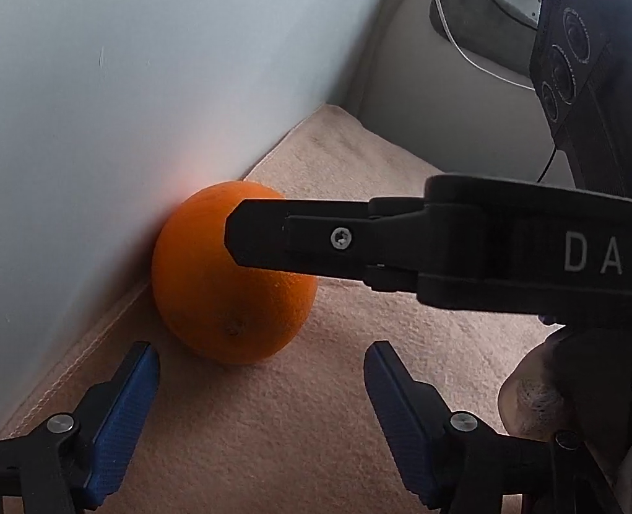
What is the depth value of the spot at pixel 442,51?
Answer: 0.40 m
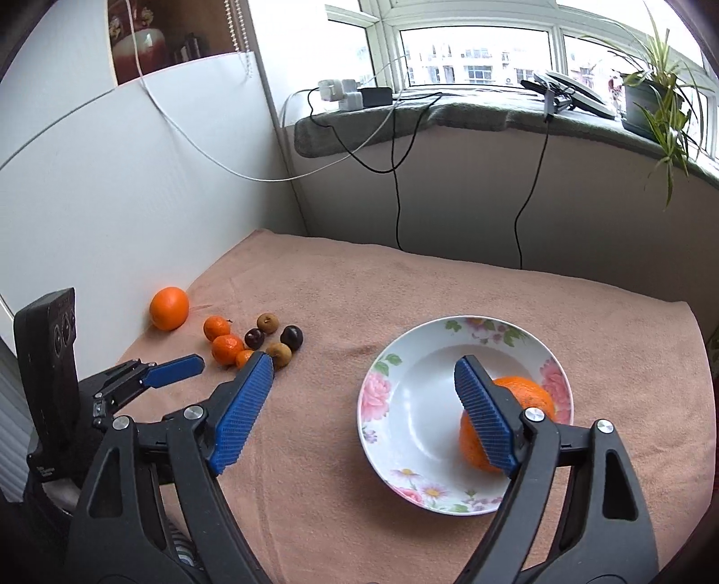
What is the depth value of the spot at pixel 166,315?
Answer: 0.34 m
